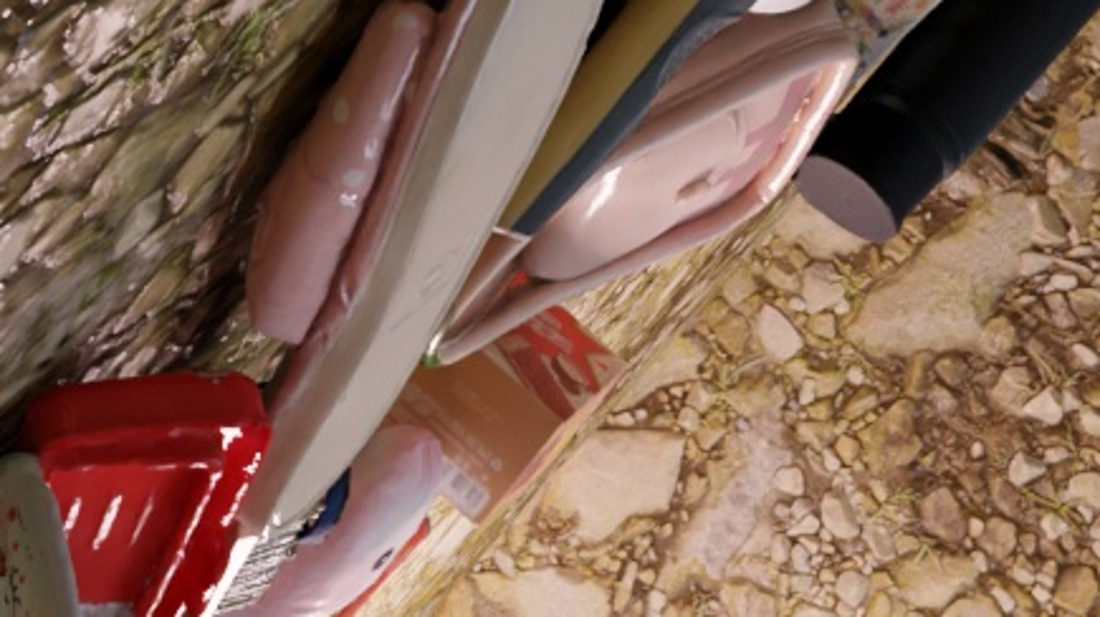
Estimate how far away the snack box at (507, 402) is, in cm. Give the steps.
Edge pixels: (446, 501), (604, 343)
Real span ≈ 11.0 cm
Span in pixels = √((604 - 446)² + (501 - 343)²) = 223 px
Focal length ≈ 2320 px
Depth = focal length × real span / span in pixels = 2320 × 11.0 / 223 = 114.4 cm
